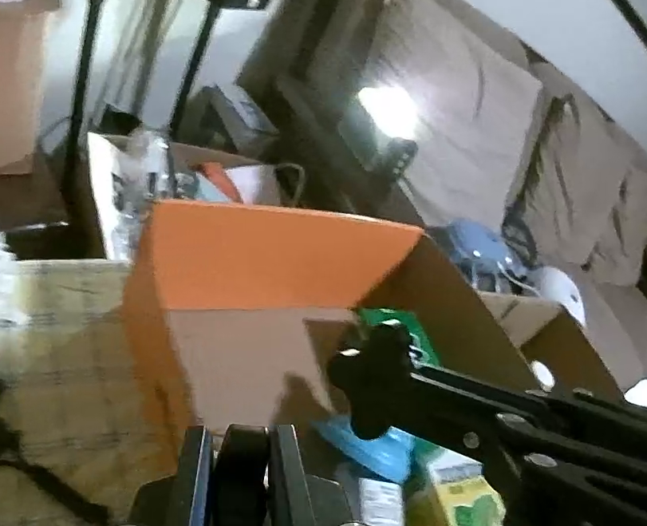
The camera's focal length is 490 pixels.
How far does the camera sit from the point at x=1, y=346? Say it as you would aloud. -> ten inches
is the point at x=462, y=89 closer than 20 inches to the camera -> no
What depth would a depth sensor at the camera report for the point at x=358, y=293? Say it as you would aloud. -> seventeen inches
Work out how far the point at x=96, y=479 is from the camera's viewpoint. Say it as you would aloud. -> nine inches
Where along the depth axis is the point at x=642, y=309, counting from the camera? Say it as you would aloud. -> sixty-nine inches
Which one is more in the foreground, the point at x=243, y=346 or the point at x=98, y=12? -> the point at x=243, y=346
I'm wondering how far the point at x=642, y=309 is from the point at x=98, y=12. Say it as you would aloud. -> eighty-two inches
How much is the distance from the point at x=358, y=293 to the point at x=96, y=479? Say it as you would aloud. -> eleven inches
